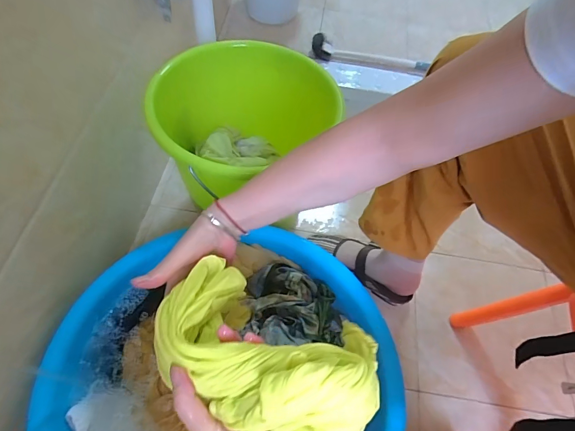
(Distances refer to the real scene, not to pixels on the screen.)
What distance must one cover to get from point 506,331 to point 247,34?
1.11 metres

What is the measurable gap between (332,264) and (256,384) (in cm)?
33.3

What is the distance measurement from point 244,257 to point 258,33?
0.88 metres

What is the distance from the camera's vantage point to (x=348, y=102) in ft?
3.80

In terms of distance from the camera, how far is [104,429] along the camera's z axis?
0.47 metres

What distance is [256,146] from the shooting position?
2.555ft

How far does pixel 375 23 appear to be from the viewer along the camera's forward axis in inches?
47.30

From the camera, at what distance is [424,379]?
0.65 meters

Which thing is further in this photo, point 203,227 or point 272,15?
point 272,15

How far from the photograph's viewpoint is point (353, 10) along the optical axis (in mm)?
1262

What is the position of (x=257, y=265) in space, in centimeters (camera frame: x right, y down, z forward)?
(-5.1, 8.6, 58.5)

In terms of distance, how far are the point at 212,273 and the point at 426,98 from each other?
10.61 inches

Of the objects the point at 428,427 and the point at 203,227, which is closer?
the point at 203,227

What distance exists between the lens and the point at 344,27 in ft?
3.91

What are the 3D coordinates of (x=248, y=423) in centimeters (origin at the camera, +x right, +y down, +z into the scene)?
(-2.8, 14.9, 24.2)

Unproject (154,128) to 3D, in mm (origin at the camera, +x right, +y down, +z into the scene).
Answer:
(-192, -125, 506)

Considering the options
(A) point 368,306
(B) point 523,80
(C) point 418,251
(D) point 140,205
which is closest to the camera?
(B) point 523,80

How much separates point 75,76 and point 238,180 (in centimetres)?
28.2

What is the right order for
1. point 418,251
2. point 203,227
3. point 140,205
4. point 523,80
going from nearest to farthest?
point 523,80, point 203,227, point 418,251, point 140,205

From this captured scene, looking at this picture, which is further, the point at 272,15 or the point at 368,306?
the point at 272,15

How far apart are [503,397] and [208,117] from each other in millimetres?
794

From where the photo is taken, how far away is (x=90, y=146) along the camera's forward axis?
0.56m

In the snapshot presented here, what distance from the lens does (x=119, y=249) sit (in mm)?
689
